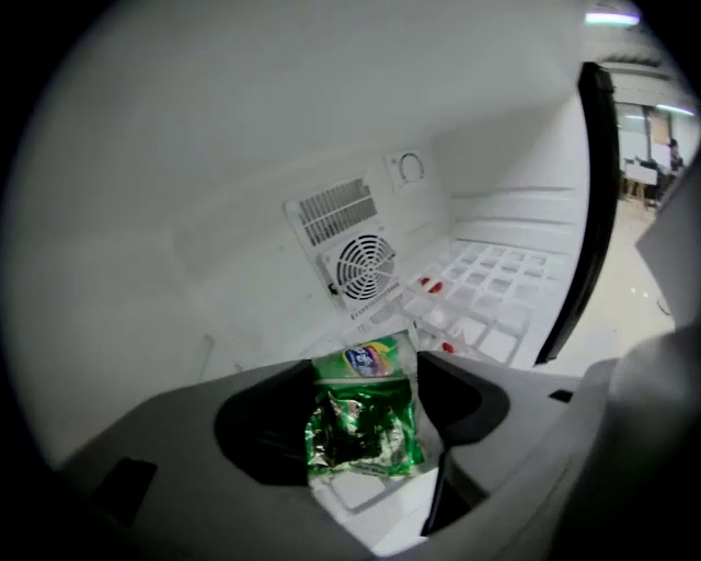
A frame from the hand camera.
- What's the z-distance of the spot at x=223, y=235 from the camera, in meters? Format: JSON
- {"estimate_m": 0.112}
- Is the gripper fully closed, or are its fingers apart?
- Open, fingers apart
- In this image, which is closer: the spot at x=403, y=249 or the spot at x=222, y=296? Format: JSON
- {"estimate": "spot at x=222, y=296"}
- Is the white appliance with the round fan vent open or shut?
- Open
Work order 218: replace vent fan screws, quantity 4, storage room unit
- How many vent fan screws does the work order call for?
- 4 screws
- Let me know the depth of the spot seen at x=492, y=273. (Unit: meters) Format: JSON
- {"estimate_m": 0.223}
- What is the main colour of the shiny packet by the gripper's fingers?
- Green
